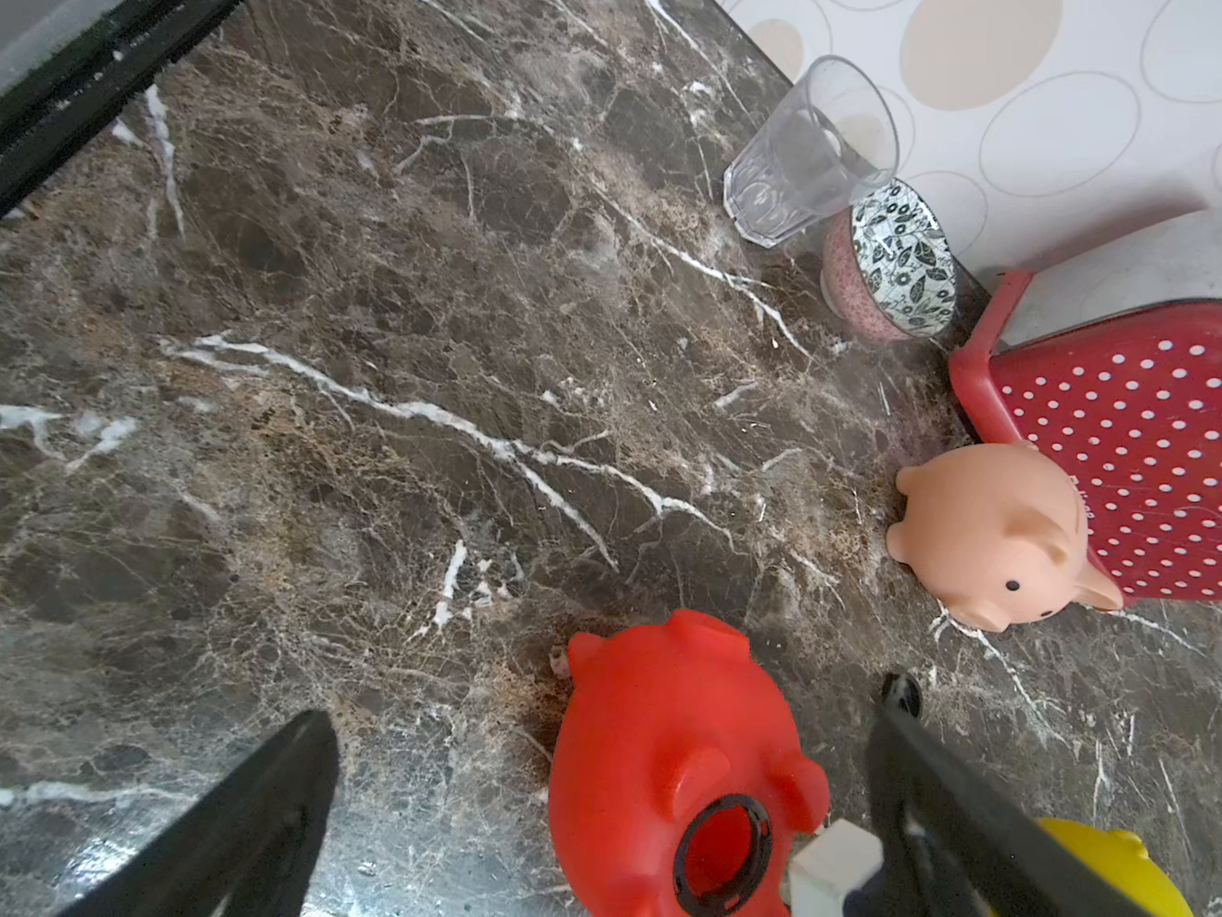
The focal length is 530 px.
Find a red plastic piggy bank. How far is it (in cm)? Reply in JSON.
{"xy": [688, 786], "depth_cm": 19.4}
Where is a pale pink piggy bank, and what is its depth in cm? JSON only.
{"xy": [989, 537], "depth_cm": 33.7}
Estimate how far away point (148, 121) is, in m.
0.24
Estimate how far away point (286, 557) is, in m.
0.23
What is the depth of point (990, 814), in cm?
6.9
